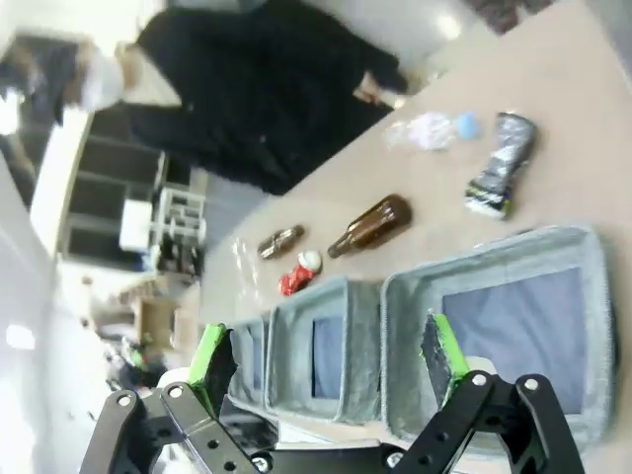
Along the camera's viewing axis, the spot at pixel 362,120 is 1.015 meters out.
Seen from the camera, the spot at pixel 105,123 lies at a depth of 3.896 meters.
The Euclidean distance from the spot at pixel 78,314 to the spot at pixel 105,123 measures 2.451 meters.
